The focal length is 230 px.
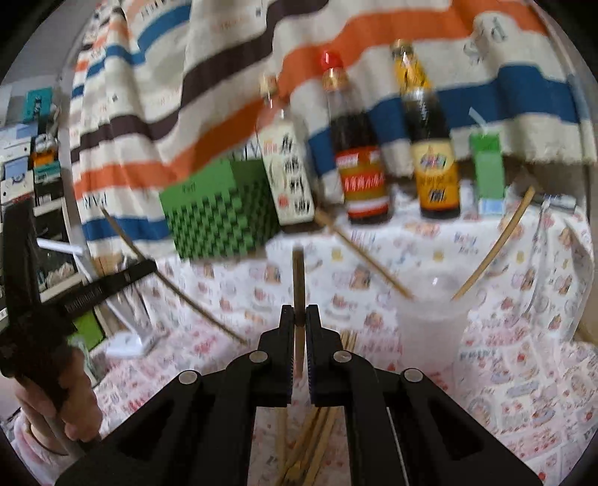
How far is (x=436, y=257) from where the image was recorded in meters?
0.248

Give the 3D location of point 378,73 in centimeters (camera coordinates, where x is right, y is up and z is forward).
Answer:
(10.6, 24.1, 22.6)

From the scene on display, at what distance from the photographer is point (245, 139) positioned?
15.87 inches

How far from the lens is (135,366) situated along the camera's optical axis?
0.308 metres

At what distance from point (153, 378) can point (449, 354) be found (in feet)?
1.380

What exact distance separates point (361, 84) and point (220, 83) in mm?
238

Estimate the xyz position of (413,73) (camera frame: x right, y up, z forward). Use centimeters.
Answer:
(13.9, 21.7, 19.0)

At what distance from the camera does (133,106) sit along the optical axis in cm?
34.9

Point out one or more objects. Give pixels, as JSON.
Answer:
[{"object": "clear plastic cup", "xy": [434, 329]}]

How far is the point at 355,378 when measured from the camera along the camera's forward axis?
6.4cm

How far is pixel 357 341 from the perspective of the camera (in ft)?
0.978

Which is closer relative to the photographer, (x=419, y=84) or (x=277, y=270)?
(x=419, y=84)

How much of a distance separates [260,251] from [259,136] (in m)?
0.171

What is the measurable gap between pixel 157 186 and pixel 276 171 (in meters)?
0.286

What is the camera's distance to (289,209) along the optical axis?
32.8cm

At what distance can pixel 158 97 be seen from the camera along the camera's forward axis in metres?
0.376

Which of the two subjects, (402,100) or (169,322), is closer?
(402,100)

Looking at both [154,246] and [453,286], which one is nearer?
[453,286]
